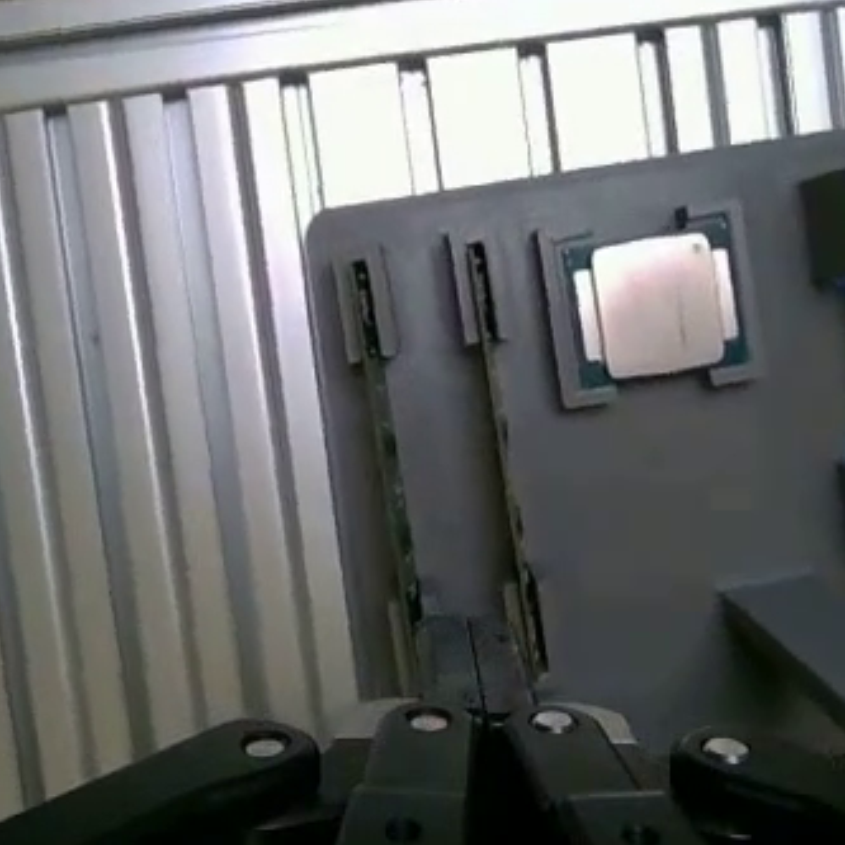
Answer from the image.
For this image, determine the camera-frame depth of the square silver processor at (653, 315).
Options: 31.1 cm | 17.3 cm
31.1 cm
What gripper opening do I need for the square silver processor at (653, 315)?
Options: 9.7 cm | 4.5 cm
4.5 cm
